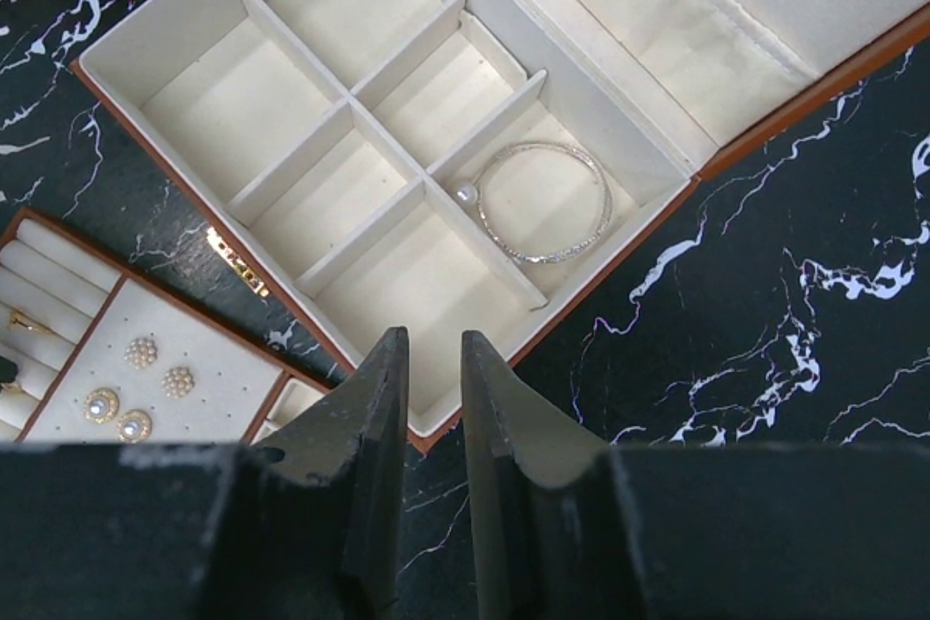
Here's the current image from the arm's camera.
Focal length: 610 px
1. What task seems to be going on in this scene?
Organizing jewelry
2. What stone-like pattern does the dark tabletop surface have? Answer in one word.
Marble
3. After going 40 centimetres forward, am I still short of the brown box located at (x=172, y=3)? Yes or no?
No
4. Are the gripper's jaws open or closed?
Slightly open
